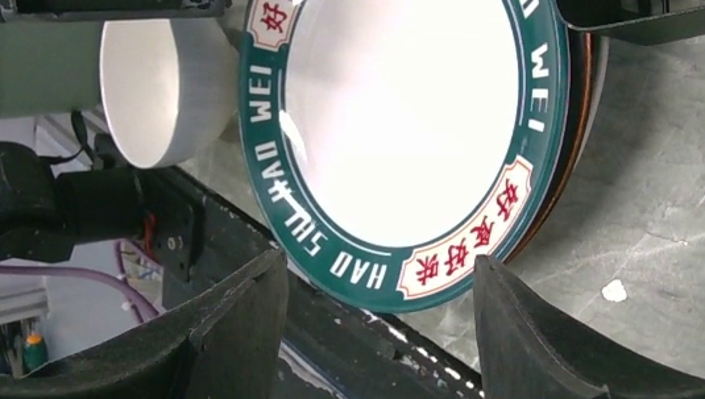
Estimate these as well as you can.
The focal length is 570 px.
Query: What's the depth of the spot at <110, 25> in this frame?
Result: Around 40.4 cm
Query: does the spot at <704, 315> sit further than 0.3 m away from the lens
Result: No
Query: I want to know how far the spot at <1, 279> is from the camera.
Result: Around 78.6 cm
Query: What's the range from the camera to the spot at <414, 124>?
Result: Around 26.2 cm
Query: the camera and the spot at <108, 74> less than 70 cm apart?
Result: Yes
